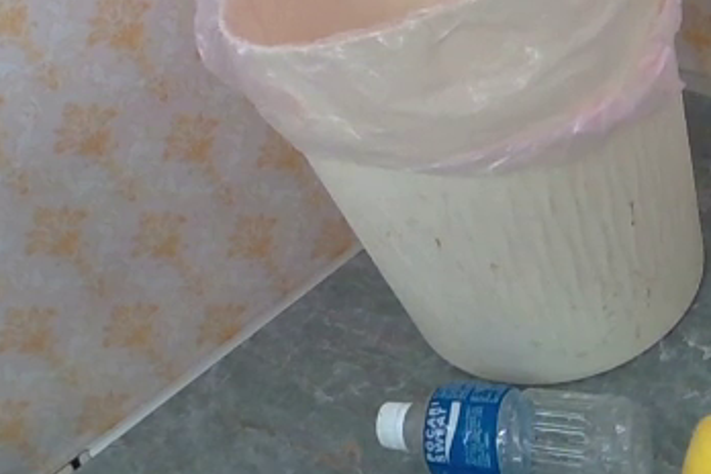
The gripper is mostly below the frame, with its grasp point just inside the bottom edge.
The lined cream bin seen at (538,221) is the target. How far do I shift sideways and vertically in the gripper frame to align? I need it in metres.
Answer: right: 0.141 meters, down: 0.155 meters
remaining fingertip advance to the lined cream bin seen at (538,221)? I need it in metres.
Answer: 0.312 meters
